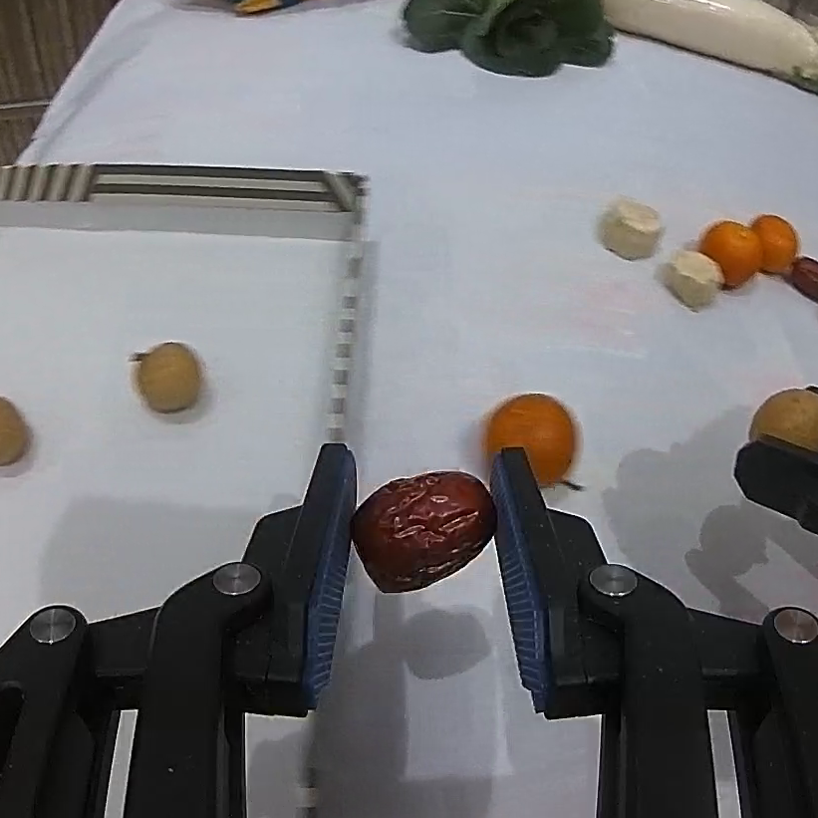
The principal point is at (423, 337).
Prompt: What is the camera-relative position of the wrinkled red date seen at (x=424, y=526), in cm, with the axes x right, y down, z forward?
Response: (0.1, 3.7, 10.8)

